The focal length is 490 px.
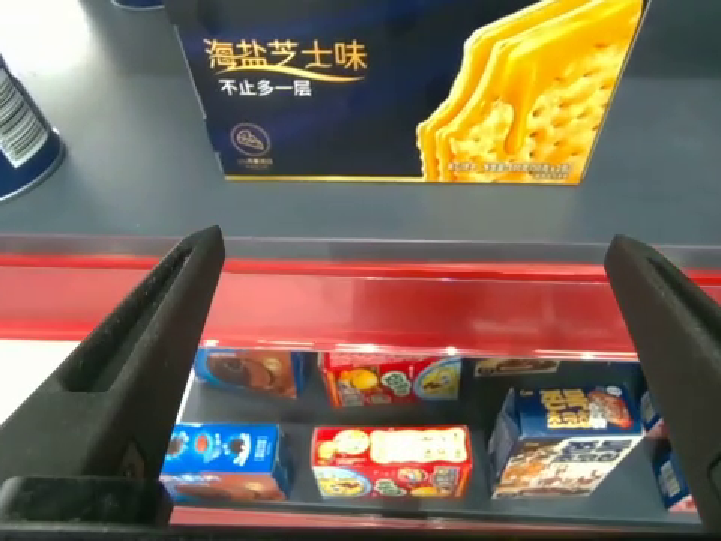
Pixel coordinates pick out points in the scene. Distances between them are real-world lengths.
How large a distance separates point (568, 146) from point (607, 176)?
0.104 feet

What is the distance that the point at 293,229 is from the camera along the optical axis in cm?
19.3

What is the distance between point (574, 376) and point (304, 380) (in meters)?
0.307

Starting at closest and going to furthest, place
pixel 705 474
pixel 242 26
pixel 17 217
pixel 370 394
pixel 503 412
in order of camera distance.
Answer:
pixel 705 474
pixel 242 26
pixel 17 217
pixel 503 412
pixel 370 394

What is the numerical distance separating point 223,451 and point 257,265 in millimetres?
308

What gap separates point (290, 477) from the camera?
0.480 metres

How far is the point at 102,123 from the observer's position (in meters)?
0.246

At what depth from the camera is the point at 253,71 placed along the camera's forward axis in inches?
6.82

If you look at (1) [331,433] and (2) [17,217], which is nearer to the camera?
(2) [17,217]

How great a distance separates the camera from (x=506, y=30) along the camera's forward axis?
0.512 ft

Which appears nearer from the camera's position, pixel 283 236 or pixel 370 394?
pixel 283 236

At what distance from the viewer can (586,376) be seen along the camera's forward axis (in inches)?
21.53

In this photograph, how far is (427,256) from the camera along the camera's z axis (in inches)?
7.09

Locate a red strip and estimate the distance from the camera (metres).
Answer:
(391, 283), 0.183 metres

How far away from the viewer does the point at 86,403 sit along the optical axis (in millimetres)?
76

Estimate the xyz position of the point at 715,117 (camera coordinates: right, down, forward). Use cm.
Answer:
(17.3, -7.4, 23.3)

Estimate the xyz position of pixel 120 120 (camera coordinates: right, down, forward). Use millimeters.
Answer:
(-118, -74, 246)

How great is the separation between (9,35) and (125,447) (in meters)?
0.350
